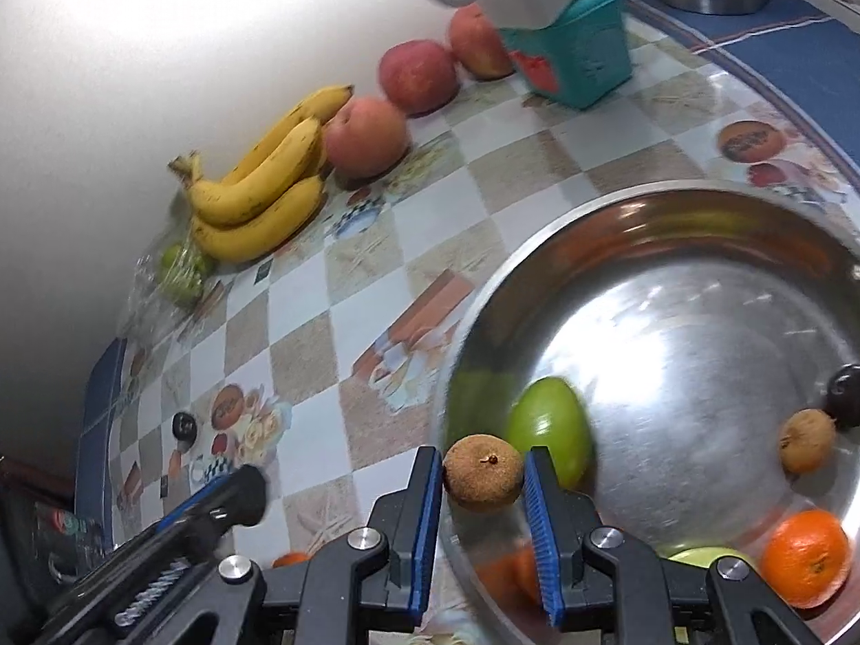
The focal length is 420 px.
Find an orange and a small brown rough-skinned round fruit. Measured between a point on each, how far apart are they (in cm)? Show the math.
Orange: at (805, 557), depth: about 10.6 cm
Small brown rough-skinned round fruit: at (484, 471), depth: about 12.4 cm
Difference across the image: about 12.5 cm
Depth difference = 12.4 - 10.6 = 1.8 cm
Distance = sqrt(difference across the image^2 + depth difference^2) = sqrt(12.5^2 + 1.8^2) = 12.6 cm
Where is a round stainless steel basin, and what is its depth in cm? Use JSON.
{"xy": [720, 236], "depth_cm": 18.4}
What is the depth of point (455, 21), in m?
0.30
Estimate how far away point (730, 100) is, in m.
0.22
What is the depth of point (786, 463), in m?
0.14
